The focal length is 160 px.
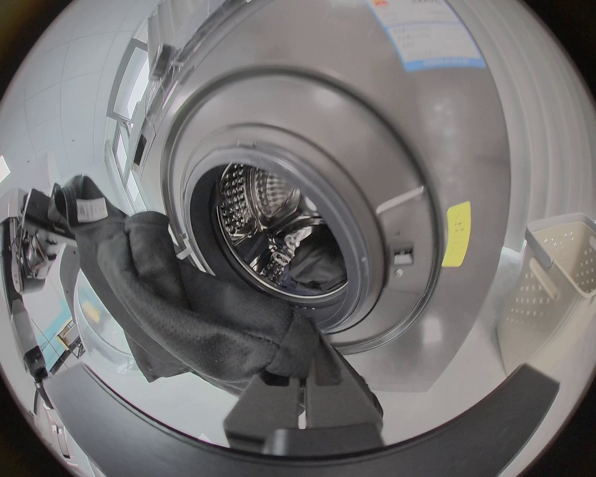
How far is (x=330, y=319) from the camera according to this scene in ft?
0.724

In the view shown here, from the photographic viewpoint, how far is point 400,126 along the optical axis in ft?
0.270

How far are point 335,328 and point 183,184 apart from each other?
0.332 meters

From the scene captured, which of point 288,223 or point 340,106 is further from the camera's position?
point 288,223

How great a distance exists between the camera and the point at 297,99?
0.337ft

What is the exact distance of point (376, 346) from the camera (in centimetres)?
20.1

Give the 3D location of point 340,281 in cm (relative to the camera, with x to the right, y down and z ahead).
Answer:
(8.0, 8.3, 29.8)

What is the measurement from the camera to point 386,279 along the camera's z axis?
0.149 meters

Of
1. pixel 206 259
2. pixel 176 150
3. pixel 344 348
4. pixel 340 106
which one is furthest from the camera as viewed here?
pixel 206 259

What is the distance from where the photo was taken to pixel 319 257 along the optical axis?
32.8 cm

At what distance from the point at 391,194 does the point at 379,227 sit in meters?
0.030

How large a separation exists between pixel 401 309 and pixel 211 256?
0.346 m

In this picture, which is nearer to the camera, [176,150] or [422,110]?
[422,110]

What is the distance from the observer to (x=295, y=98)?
0.336ft

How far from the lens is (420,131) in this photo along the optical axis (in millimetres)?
77

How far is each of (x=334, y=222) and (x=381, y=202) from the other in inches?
1.69

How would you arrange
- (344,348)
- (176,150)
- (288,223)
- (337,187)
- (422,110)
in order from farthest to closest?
(288,223) > (344,348) > (176,150) > (337,187) > (422,110)

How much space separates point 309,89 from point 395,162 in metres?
0.084

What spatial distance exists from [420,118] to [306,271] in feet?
0.984

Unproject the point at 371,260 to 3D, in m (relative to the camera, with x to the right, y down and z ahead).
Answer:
(0.071, 0.022, 0.147)

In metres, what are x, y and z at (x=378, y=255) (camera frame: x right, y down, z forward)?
(0.076, 0.016, 0.142)

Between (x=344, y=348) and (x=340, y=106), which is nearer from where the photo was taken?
(x=340, y=106)

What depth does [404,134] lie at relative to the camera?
84mm
